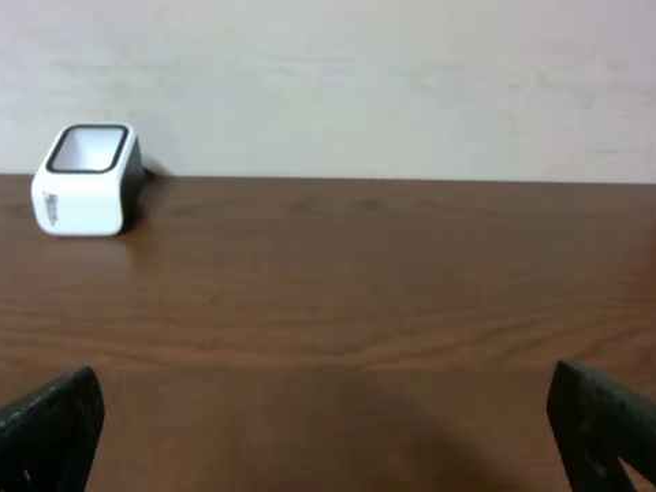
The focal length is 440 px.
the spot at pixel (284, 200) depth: 0.54 m
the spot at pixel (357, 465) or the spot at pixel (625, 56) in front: the spot at pixel (357, 465)
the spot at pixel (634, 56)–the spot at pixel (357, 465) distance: 0.57 m
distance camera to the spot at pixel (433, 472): 0.25 m
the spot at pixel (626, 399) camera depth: 0.08 m
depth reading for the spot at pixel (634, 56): 0.53 m
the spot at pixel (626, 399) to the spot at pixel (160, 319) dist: 0.33 m
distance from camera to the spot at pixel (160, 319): 0.35 m
